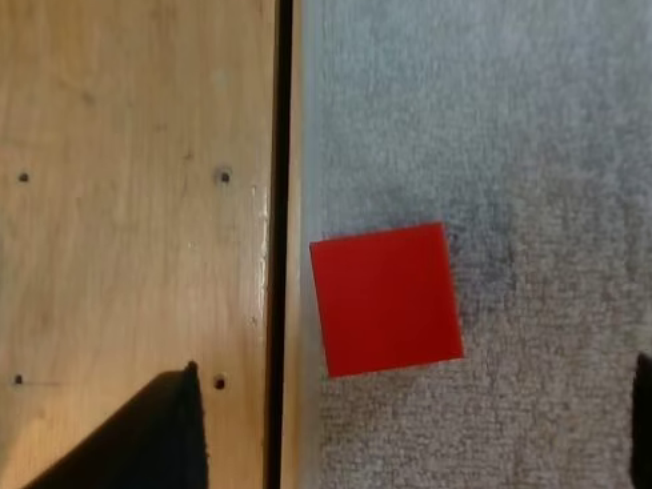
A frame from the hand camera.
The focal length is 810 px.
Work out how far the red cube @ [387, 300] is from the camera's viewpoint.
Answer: 9.1 inches
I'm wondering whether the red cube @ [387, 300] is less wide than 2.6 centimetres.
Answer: no
